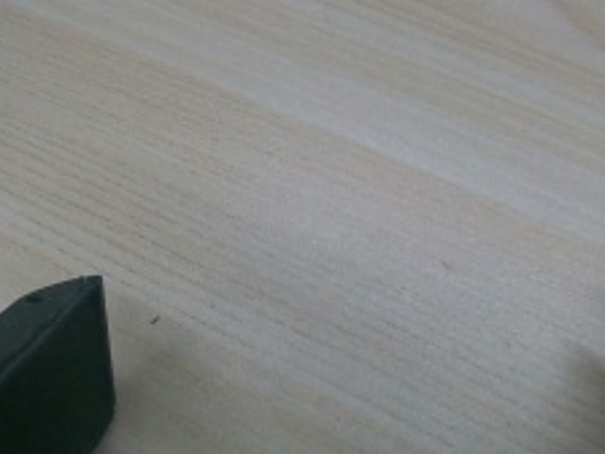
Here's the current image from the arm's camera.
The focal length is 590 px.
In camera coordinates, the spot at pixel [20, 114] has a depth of 14 centimeters.
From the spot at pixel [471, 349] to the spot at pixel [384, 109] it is 6 centimeters.
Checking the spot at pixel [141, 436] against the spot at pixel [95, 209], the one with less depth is the spot at pixel [141, 436].
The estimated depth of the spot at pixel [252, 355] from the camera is 11 centimeters.
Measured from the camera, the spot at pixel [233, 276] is 11 centimeters away.
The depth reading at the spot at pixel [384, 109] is 13 centimeters.
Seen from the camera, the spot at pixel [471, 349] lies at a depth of 10 centimeters.
